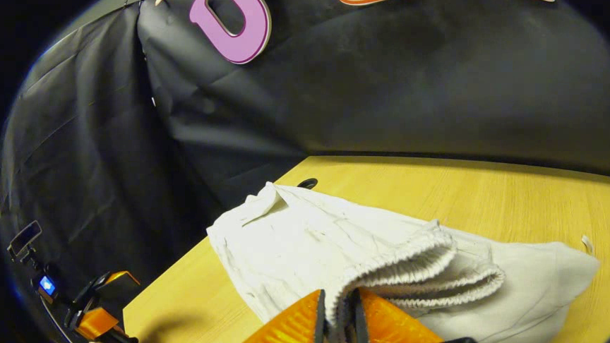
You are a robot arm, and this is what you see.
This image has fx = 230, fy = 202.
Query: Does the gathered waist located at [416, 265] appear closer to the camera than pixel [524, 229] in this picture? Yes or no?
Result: yes
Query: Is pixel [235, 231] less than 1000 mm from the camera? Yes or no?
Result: yes
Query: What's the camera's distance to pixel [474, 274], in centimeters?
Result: 11.8 cm
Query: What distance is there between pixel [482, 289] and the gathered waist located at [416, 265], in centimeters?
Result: 8.1 cm
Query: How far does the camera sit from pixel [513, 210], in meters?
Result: 0.200 m
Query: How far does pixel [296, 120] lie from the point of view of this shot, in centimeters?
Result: 52.3 cm
